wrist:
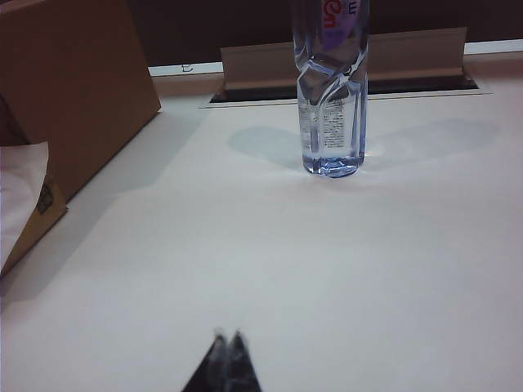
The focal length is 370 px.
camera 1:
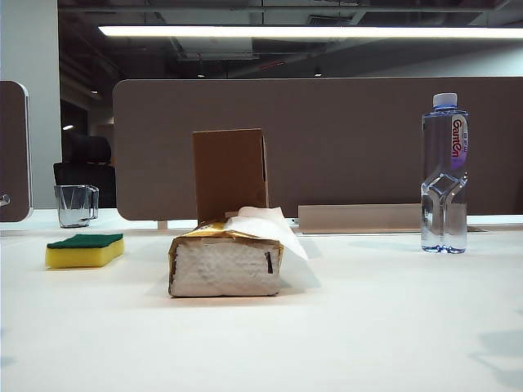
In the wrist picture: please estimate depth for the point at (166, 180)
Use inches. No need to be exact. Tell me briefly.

Depth: 16 in.

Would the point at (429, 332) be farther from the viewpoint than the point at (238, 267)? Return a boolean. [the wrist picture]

false

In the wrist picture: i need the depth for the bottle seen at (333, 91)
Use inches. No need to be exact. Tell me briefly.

13 in, roughly.

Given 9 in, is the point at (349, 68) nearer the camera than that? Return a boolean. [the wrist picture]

false

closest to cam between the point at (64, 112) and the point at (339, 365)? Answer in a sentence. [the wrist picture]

The point at (339, 365) is closest.

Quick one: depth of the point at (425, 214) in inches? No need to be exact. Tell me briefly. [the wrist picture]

12 in.

